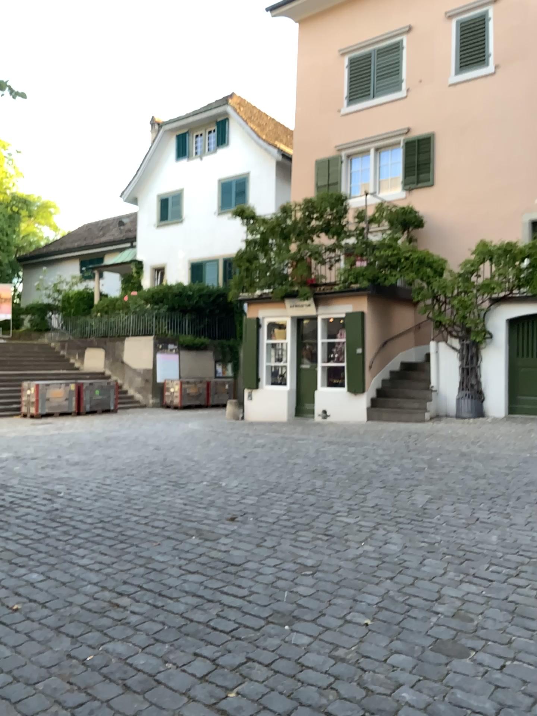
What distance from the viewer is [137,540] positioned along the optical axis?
4.43 metres

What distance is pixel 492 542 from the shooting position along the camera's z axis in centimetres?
429

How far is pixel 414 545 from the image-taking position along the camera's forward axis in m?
4.27

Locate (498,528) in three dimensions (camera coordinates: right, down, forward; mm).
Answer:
(1778, 1376, 4617)

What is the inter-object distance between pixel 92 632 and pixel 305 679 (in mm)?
1127

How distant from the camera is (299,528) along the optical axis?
471 cm

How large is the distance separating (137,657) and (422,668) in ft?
4.20

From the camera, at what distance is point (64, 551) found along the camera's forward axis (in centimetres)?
421

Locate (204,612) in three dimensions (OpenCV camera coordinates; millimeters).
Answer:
(-337, 1400, 3195)

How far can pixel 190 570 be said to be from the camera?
381 centimetres

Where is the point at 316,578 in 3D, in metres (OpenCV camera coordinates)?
(0.30, 1.40, 3.66)

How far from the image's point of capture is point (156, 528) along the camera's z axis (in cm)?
470

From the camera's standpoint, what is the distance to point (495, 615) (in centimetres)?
316

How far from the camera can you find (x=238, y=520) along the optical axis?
4938 mm
